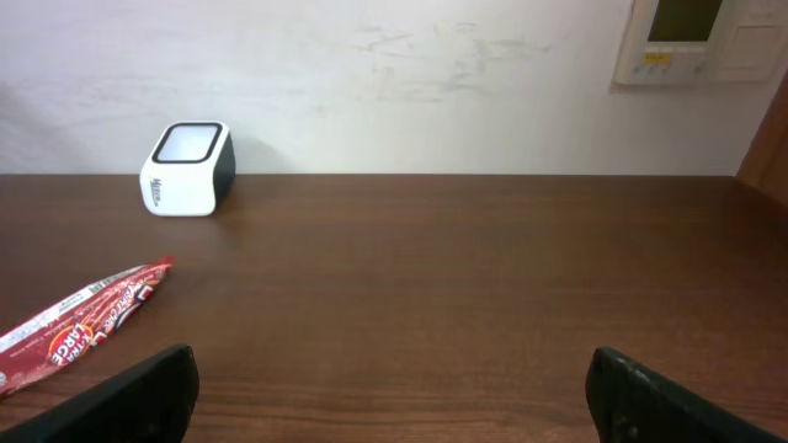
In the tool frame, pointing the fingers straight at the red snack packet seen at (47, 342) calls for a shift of 256 mm to the left and 134 mm down.
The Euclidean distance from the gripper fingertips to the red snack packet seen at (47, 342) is 328 mm.
